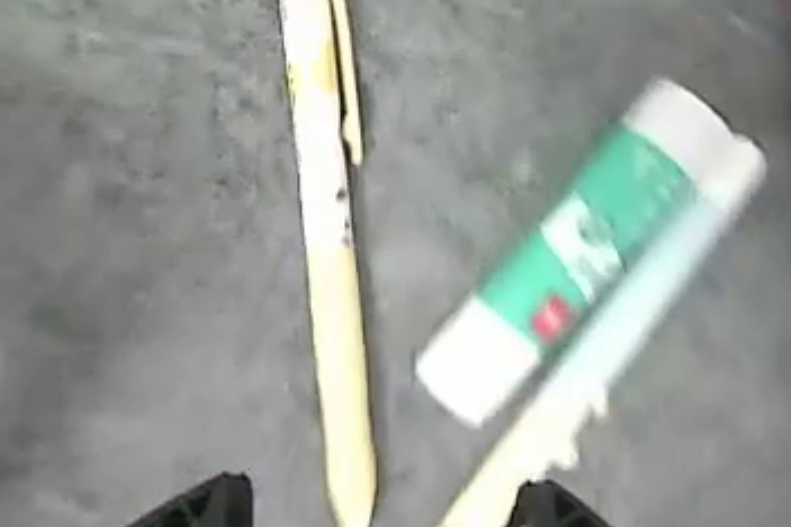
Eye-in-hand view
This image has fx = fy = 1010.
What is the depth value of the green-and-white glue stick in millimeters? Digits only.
215

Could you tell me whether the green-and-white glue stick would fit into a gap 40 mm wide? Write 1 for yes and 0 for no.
1

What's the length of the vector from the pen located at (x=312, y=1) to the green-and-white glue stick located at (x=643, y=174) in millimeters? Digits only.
81

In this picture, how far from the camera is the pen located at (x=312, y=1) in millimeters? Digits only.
222

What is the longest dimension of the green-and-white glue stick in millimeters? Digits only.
85

